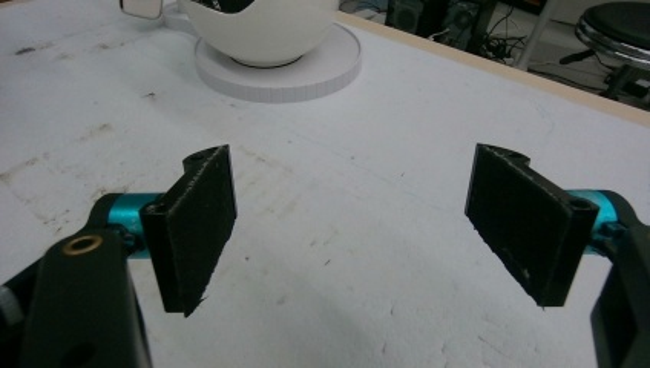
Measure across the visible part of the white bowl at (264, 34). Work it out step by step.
Actual size ~ 10.4 cm
Edge pixels: (200, 33), (325, 33)
Size in pixels = 325 - 200 = 125 px
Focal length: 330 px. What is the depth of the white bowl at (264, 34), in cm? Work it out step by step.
Distance = focal length * actual size / size in pixels = 330 * 10.4 / 125 = 27.5 cm
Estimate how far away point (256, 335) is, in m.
0.158
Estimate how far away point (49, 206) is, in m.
0.204
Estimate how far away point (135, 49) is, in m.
0.347
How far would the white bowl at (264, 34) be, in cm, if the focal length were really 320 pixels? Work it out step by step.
Distance = focal length * actual size / size in pixels = 320 * 10.4 / 125 = 26.6 cm
